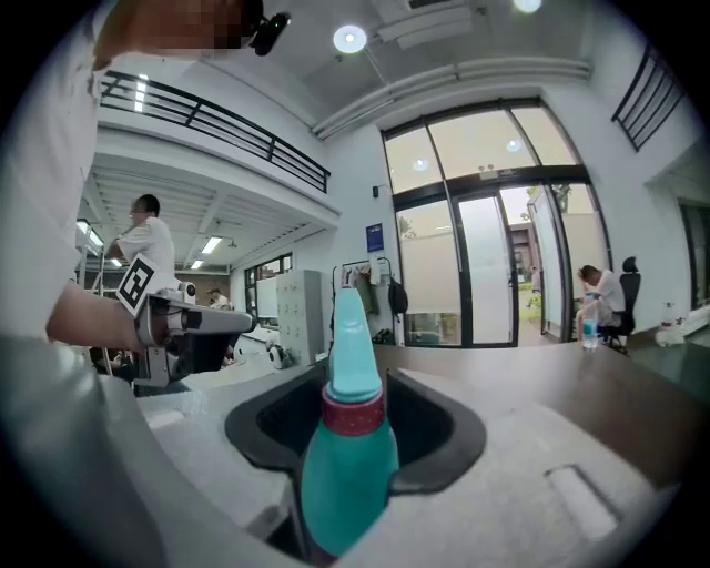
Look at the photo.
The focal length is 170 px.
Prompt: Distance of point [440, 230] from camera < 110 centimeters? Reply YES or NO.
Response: NO

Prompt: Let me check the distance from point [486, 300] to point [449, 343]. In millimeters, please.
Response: Roughly 848 millimeters in a straight line.

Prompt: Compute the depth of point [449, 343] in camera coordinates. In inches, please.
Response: Roughly 91.9 inches.

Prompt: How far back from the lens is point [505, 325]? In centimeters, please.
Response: Roughly 190.4 centimeters.

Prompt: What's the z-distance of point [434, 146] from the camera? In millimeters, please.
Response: Roughly 2277 millimeters.

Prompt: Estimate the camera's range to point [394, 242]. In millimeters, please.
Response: Depth: 2570 millimeters.

